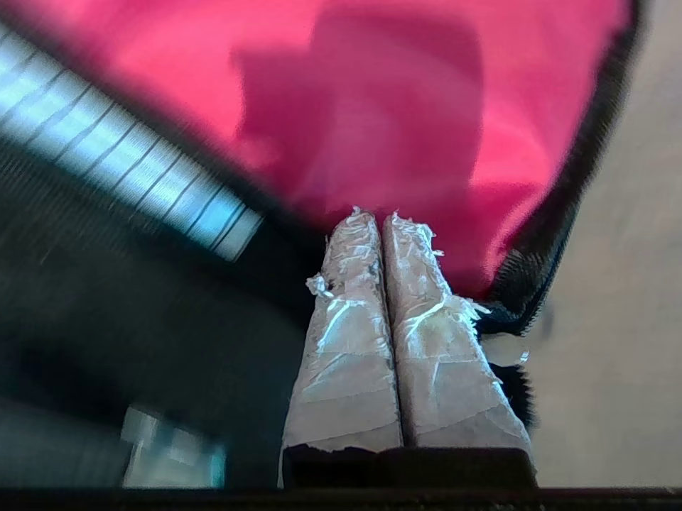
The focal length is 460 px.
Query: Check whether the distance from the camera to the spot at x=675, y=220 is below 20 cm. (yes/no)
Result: no
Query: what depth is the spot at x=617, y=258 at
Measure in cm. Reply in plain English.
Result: The spot at x=617, y=258 appears at a camera distance of 25.3 cm.
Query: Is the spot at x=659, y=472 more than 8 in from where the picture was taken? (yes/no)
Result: yes
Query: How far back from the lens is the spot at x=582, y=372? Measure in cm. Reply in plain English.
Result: The camera sees the spot at x=582, y=372 at a depth of 29.7 cm.
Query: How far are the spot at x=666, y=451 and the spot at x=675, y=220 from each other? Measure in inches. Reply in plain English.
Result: The distance separating the spot at x=666, y=451 and the spot at x=675, y=220 is roughly 7.5 in.
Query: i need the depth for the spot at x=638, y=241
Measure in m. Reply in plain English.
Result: The spot at x=638, y=241 is at a depth of 0.247 m.
